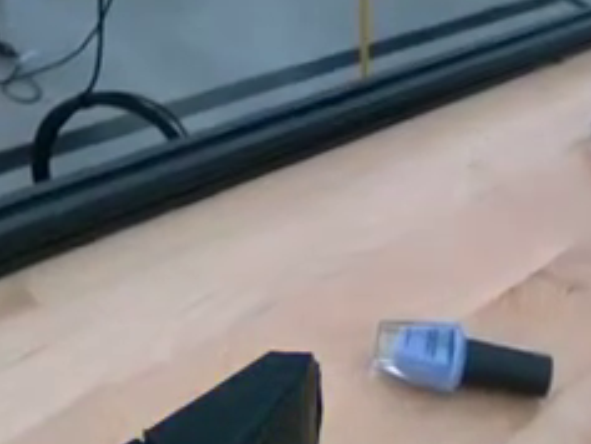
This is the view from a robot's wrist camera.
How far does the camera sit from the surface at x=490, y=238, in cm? 34.5 centimeters
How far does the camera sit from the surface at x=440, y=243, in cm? 33.9 centimeters
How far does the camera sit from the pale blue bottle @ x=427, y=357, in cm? 27.6 centimeters
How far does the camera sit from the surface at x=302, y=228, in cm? 34.0 centimeters
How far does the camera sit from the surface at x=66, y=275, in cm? 30.7 centimeters
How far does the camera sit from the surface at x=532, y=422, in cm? 27.0 centimeters
